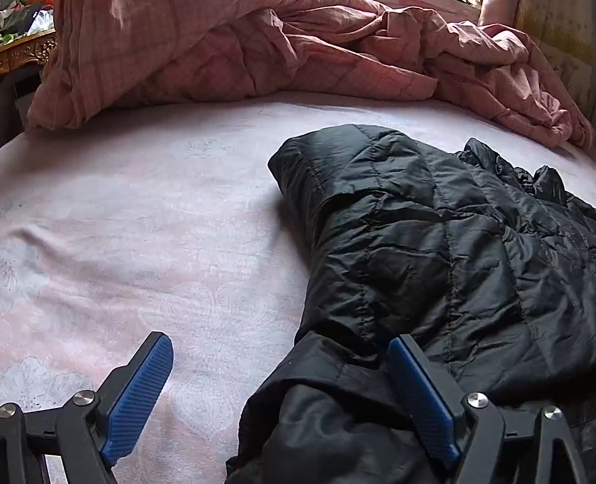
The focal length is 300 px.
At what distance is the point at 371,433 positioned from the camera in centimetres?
8.0

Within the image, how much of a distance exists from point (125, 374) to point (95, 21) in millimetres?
385

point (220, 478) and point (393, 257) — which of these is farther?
point (393, 257)

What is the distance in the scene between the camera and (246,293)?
16.1cm

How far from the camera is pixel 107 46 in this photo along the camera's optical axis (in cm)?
25.1

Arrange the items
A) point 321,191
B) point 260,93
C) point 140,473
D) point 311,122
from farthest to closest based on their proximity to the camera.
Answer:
point 260,93 > point 311,122 > point 321,191 > point 140,473

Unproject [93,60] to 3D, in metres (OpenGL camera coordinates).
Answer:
(-0.238, 0.221, -0.253)

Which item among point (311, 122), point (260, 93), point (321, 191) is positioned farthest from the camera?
point (260, 93)

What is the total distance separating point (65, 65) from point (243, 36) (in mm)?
261

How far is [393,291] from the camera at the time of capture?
0.398 feet

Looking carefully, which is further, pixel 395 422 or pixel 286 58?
pixel 286 58

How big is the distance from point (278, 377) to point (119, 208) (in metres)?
0.19

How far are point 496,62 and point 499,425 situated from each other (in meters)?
0.82

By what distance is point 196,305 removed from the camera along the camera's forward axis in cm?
15.1

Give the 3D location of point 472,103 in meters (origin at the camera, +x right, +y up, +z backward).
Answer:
(0.403, 0.317, -0.559)

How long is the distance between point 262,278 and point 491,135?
0.54 m

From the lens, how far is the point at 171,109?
0.38 metres

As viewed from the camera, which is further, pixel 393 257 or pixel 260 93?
pixel 260 93

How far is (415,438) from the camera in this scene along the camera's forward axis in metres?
0.08

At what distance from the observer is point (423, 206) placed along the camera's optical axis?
0.15m

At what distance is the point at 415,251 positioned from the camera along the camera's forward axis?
134 millimetres

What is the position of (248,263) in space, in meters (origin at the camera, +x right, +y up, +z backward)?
(-0.029, -0.013, -0.178)

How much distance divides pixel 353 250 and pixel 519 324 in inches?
3.67
